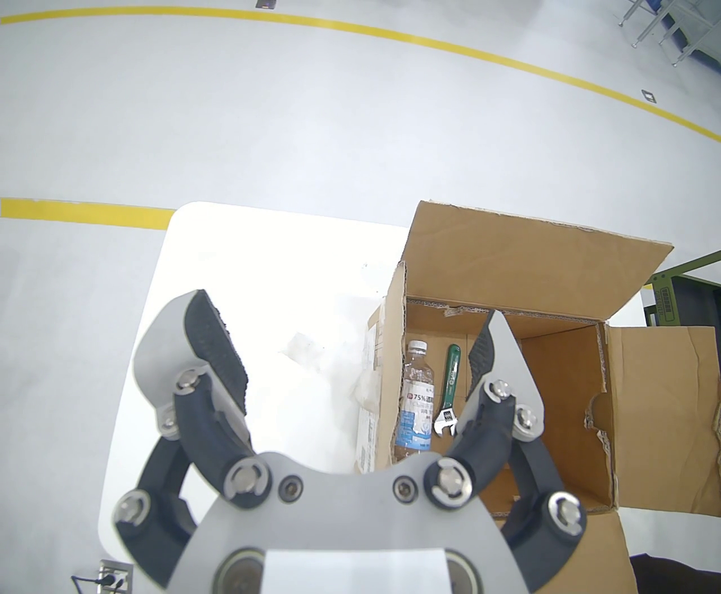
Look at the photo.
Distance (the surface at (596, 75), the white round-cornered table at (253, 271)) - 9 feet
Euclidean the surface at (167, 25)–the blue-and-white label at (415, 408) - 8 feet
which farther the surface at (167, 25) vs the surface at (514, 52) - the surface at (514, 52)
